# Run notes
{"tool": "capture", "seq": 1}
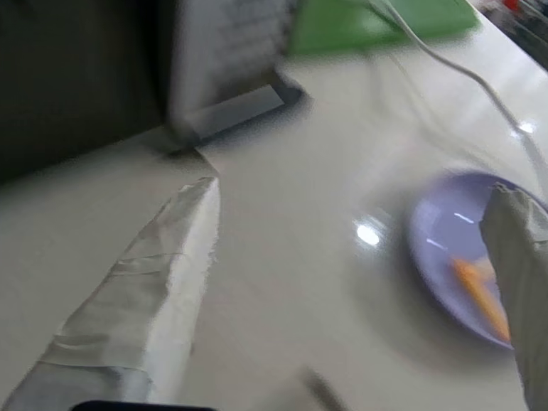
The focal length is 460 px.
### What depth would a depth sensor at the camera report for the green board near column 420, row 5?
64.7 cm

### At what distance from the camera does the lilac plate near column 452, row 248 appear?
46.0 cm

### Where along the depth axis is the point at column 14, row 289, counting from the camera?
34.5 cm

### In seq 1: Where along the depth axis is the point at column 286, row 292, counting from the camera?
39.7 cm

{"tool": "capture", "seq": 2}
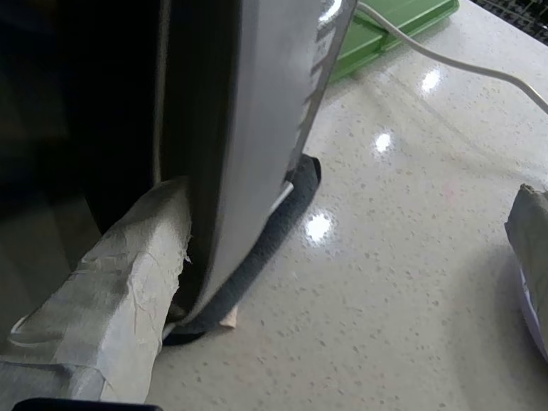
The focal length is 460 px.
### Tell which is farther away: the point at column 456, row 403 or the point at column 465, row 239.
the point at column 465, row 239

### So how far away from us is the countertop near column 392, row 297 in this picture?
32.0 cm

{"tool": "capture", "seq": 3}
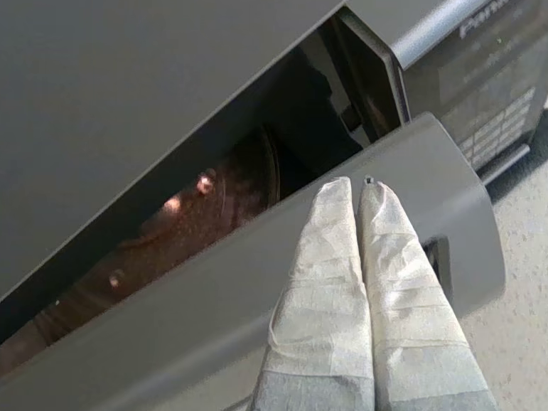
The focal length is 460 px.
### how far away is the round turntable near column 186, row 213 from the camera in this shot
43.6 cm

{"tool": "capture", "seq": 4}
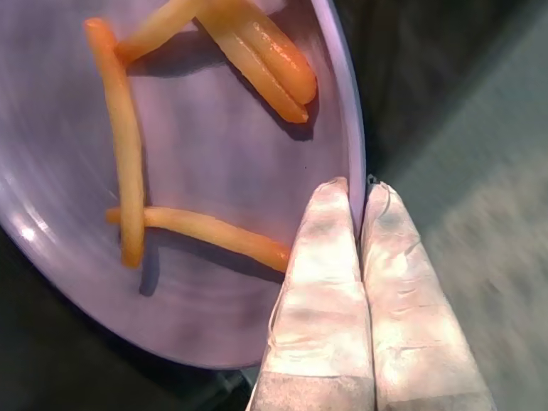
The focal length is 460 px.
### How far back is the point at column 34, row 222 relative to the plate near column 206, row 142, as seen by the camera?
3.7 cm

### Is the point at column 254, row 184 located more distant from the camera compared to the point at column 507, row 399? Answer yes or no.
no

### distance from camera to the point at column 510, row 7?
16.5 cm

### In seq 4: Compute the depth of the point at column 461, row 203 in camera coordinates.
19.5 cm

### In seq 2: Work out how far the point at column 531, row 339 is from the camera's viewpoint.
31.7 cm

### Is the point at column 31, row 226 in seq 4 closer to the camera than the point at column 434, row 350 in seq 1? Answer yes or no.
yes

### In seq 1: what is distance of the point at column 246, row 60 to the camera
38.0 cm

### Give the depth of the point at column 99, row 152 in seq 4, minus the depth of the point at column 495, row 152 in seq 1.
-34.9 cm

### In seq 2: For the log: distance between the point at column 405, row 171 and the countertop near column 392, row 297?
12.2 cm

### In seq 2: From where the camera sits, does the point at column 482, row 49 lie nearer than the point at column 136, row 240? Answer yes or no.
no

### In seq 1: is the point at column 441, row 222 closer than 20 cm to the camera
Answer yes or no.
no

